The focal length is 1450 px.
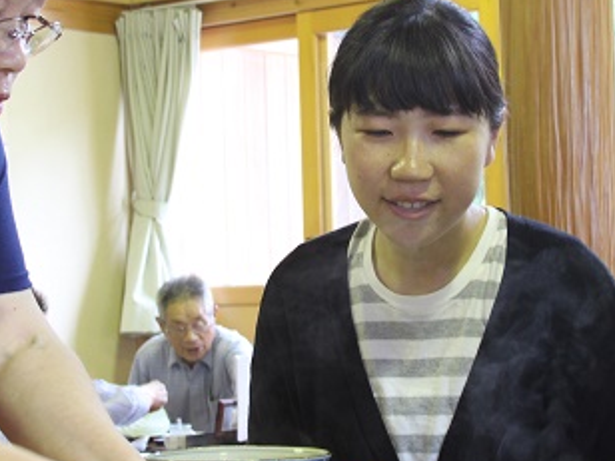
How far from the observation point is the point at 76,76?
763cm

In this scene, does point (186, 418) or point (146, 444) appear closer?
point (146, 444)

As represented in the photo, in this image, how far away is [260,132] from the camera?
7528 mm

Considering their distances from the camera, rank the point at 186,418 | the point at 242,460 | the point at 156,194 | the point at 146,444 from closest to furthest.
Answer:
the point at 242,460 → the point at 146,444 → the point at 186,418 → the point at 156,194

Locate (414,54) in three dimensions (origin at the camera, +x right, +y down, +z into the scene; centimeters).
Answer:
(15, -24, 200)

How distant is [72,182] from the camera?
300 inches

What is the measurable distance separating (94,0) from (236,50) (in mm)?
806

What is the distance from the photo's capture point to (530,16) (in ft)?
8.99

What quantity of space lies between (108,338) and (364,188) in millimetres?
5863

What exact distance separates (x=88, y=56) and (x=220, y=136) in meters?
0.83

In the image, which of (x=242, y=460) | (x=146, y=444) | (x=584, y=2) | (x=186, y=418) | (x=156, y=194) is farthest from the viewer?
(x=156, y=194)

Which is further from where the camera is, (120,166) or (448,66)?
(120,166)

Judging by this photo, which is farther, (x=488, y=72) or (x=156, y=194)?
(x=156, y=194)

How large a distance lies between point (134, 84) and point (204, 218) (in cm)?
81

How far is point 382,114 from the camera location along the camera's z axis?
2014 mm

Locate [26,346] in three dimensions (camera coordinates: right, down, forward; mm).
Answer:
(-357, 147, 1844)

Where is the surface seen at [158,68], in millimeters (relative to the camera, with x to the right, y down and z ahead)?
(-786, -854, 7614)

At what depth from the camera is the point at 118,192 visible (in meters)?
7.86

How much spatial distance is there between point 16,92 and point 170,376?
1831mm

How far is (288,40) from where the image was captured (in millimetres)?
7344

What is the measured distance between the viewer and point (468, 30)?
204 centimetres

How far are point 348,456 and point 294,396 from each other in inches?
6.3

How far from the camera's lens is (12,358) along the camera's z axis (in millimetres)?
1832
